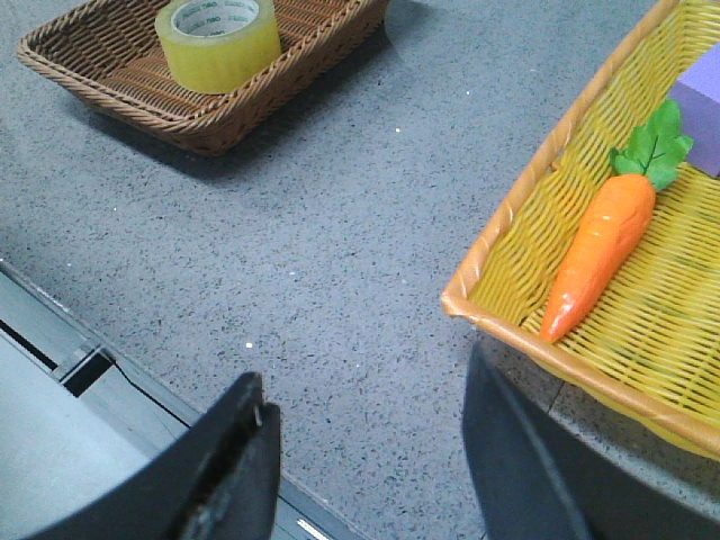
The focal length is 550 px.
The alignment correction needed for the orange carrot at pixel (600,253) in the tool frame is 14.6cm right and 4.8cm down.
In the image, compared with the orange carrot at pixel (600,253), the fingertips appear lower.
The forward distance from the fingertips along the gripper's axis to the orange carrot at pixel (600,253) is 22.6cm.
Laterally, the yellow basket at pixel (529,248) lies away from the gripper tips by 10.2cm right.
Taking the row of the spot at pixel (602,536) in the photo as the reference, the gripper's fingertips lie above it.
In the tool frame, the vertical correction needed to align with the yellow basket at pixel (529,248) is 4.4cm down.
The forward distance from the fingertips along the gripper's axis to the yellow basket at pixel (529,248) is 22.6cm.
